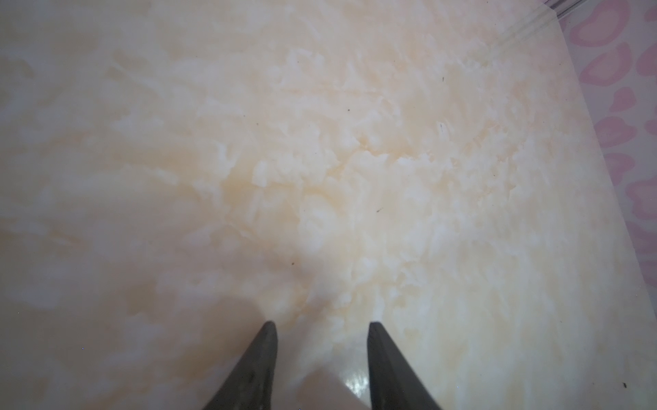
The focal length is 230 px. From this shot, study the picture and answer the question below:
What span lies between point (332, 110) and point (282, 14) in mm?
56

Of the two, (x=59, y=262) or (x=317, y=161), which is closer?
(x=59, y=262)

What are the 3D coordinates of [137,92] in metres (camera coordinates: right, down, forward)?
(-0.070, -0.040, 0.088)

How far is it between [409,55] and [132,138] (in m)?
0.184

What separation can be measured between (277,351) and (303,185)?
6.8 cm

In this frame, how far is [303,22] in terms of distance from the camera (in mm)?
133

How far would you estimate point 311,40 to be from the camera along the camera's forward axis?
0.439 feet

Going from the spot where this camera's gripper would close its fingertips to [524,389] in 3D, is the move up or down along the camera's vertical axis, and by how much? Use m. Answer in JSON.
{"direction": "down", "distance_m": 0.075}

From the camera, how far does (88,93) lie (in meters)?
0.080

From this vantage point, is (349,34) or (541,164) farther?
(541,164)

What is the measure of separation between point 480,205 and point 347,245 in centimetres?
13.1

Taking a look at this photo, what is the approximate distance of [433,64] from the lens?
0.186 meters

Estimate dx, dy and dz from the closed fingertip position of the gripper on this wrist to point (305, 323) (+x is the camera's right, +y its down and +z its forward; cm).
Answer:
(-0.6, -0.4, 0.4)

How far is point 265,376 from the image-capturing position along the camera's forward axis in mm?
78

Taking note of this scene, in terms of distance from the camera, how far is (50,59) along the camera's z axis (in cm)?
7.6

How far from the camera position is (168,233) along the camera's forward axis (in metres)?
0.084

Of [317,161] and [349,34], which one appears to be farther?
[349,34]

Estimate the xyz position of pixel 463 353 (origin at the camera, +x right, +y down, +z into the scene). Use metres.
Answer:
(0.090, 0.087, 0.144)

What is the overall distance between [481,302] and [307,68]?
0.185 metres

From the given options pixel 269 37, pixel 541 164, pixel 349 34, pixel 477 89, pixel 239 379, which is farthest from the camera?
pixel 541 164

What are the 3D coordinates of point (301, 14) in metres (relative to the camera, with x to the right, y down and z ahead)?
(-0.011, -0.104, 0.133)

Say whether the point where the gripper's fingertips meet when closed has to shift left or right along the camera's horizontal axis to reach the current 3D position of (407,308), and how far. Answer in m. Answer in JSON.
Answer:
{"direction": "right", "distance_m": 0.050}

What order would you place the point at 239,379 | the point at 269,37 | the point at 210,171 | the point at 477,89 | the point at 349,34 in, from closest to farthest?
1. the point at 239,379
2. the point at 210,171
3. the point at 269,37
4. the point at 349,34
5. the point at 477,89

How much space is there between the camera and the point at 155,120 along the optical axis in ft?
0.293

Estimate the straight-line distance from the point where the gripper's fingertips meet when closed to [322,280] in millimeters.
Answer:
22

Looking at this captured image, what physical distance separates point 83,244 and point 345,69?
0.146m

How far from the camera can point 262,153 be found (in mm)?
108
